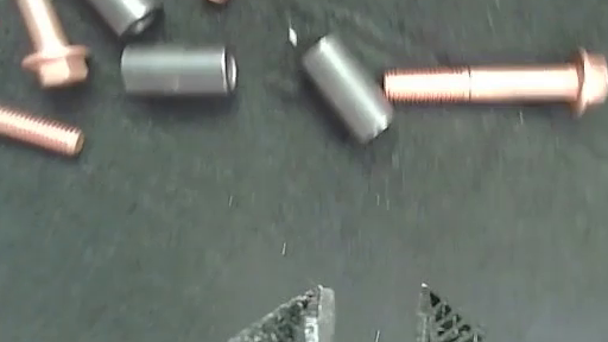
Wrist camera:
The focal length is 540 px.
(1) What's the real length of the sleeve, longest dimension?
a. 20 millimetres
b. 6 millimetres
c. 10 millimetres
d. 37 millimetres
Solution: d. 37 millimetres
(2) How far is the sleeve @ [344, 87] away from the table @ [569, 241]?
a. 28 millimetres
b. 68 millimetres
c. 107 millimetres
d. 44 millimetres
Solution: c. 107 millimetres
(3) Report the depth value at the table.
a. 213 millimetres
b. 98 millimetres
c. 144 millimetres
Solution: a. 213 millimetres
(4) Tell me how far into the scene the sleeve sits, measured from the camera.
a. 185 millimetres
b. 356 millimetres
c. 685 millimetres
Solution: a. 185 millimetres
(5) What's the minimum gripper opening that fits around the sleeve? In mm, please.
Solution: 17 millimetres
